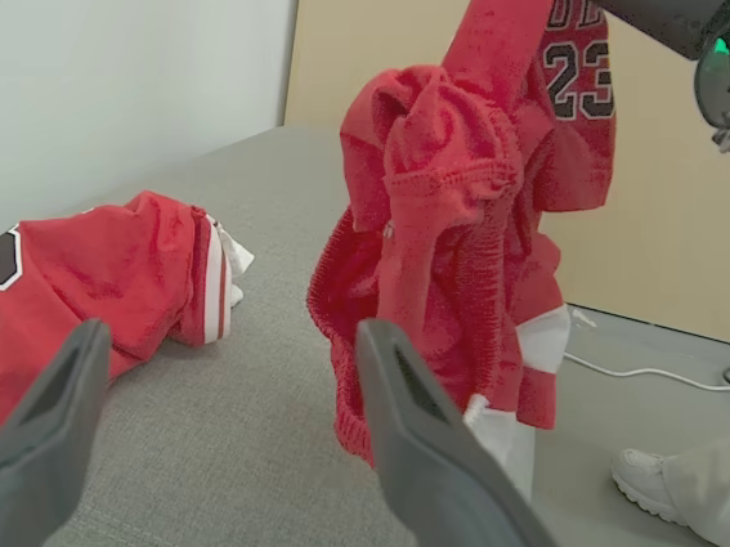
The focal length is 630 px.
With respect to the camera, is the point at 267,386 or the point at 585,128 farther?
the point at 267,386

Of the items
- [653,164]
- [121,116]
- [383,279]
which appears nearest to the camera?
[383,279]

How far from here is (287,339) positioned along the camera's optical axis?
47.2cm

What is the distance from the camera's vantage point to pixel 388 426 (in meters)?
0.093

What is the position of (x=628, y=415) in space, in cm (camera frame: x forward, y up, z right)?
(118.8, -25.3, 46.0)

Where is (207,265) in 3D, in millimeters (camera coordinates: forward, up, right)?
(410, 6, -104)

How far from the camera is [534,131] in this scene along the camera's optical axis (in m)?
0.266

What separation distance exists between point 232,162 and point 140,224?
22.10 inches

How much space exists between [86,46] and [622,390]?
3.647ft

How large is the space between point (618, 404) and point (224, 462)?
1.022m

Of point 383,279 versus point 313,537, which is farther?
point 313,537

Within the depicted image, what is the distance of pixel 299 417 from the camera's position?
0.398m

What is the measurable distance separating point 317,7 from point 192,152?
0.430 m

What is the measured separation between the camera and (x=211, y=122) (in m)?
1.234

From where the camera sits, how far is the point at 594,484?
0.984m

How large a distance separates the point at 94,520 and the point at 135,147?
0.785 meters

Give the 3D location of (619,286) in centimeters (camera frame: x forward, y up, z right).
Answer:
(149.8, -3.2, 55.1)

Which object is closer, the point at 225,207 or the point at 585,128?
the point at 585,128

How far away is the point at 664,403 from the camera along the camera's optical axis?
49.48 inches

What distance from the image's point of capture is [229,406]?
39.3 cm

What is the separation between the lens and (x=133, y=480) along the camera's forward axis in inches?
13.11

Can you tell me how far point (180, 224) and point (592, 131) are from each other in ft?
0.800

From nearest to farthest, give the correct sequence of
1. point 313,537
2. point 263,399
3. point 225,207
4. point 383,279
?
point 383,279
point 313,537
point 263,399
point 225,207
